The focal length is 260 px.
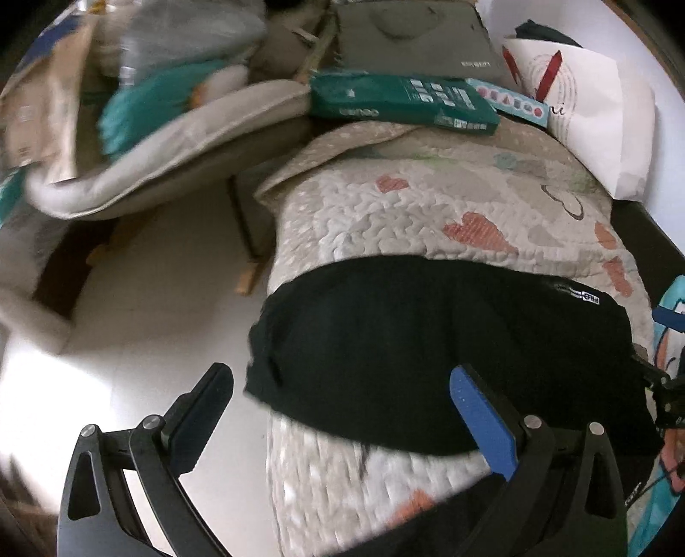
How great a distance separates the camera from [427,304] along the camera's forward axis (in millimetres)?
217

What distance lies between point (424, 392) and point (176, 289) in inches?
27.62

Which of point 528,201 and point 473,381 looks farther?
point 528,201

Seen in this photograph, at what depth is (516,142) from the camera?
1.261 feet

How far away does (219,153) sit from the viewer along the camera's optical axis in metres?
0.296

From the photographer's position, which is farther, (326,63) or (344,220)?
(326,63)

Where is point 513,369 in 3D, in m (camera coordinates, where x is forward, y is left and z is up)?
(0.176, -0.142, -0.066)

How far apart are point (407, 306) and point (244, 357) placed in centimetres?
45.3

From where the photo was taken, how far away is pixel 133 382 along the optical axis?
47.3 cm

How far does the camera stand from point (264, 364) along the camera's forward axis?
0.224 metres

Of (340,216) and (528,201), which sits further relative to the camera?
(528,201)

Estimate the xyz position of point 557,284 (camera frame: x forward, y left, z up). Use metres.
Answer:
(0.240, -0.261, 0.005)

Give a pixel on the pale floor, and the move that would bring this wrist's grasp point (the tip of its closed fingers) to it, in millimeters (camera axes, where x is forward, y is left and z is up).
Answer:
(129, 309), offset (456, 622, -25)

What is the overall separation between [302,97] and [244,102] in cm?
9.0

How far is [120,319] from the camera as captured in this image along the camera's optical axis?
56.3 centimetres

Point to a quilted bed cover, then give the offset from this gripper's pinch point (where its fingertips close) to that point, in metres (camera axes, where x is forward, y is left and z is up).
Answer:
[407,214], offset (0.156, -0.075, 0.119)

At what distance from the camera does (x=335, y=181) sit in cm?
32.6

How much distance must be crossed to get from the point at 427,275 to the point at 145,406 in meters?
0.649

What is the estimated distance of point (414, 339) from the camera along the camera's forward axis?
0.657ft
